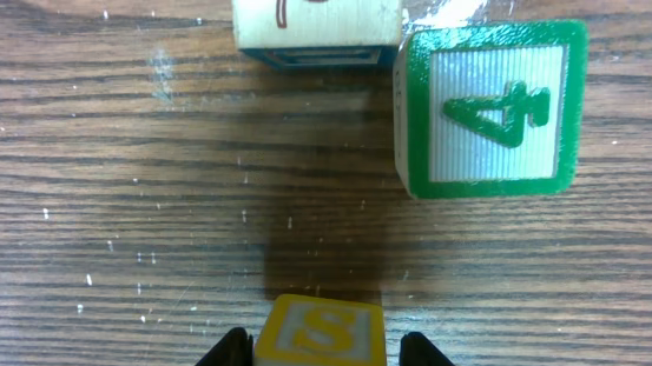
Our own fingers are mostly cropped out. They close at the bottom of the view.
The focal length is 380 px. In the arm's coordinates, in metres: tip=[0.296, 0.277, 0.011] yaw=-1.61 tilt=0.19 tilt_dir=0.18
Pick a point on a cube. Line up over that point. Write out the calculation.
Cube: pixel (320, 360)
Going straight down, the gripper lands at: (335, 350)
Offset right in the picture ≈ -0.003 m
Offset up in the picture ≈ 0.006 m, after correcting for the viewing angle (in raw pixels, the point is below the landing spot)
Picture right, in the arm's axes = (cos(yaw), sin(yaw)) = (cos(-1.61), sin(-1.61)) = (-0.039, -0.999)
Picture up, in the arm's axes = (-sin(yaw), cos(yaw)) = (0.999, -0.039)
Move = offset right * picture right + offset up * picture up = -0.003 * (-0.039, -0.999) + 0.006 * (0.999, -0.039) = (0.006, 0.003) m
Goal = tip + move = (0.296, 0.277) + (0.006, 0.003) = (0.302, 0.280) m
Length of the move = sqrt(0.006^2 + 0.003^2) = 0.007 m
Already lined up (within 0.02 m)? 0.007 < 0.02, so yes
